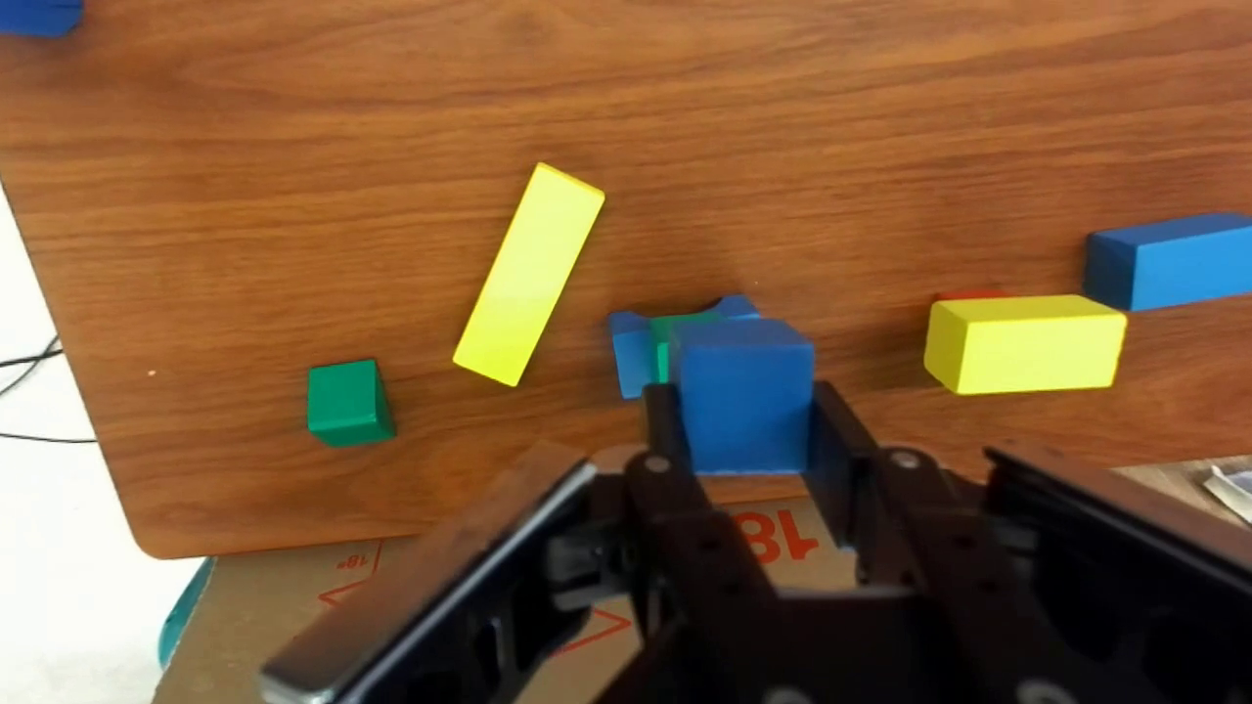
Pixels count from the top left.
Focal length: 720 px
Looking at the picture, what's the actual width of the green block @ column 349, row 417? A rough figure will do.
=> 3 centimetres
Distance of the small plain mid-blue cube @ column 740, row 360 from the lens? A rough figure will do.
=> 16 centimetres
